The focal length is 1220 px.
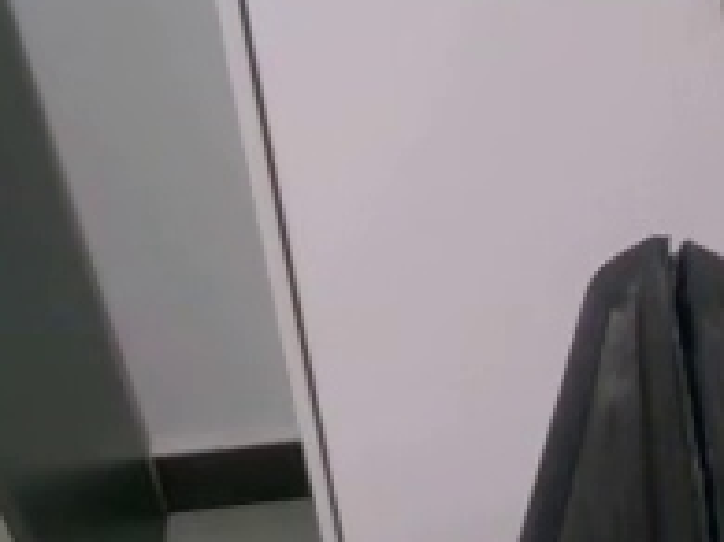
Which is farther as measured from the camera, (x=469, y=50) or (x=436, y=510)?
(x=436, y=510)

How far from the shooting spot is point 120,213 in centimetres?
96.4

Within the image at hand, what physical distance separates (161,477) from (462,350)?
1.699ft

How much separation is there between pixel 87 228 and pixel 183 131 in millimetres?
114

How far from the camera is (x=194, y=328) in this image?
1037 millimetres

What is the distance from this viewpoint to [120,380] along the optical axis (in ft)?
3.341

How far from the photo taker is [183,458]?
1.112m

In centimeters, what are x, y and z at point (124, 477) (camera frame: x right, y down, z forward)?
(-18.3, 16.3, 100.1)

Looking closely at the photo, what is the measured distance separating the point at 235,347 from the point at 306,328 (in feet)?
1.294

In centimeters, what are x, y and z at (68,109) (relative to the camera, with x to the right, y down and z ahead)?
(-20.0, -11.1, 90.9)

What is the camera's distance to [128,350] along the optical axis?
3.432ft

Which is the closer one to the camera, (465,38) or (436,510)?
(465,38)

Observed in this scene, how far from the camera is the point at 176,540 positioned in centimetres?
110.9

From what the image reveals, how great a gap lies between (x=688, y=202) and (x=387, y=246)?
0.159 metres

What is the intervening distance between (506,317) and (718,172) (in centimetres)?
14.0

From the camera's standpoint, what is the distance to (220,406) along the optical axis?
1.094 meters

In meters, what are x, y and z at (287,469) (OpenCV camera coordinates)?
(-0.065, 0.180, 1.131)

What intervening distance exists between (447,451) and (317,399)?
0.303ft

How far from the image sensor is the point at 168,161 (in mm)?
937

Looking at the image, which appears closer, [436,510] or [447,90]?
[447,90]

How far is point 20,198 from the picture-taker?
2.690 ft
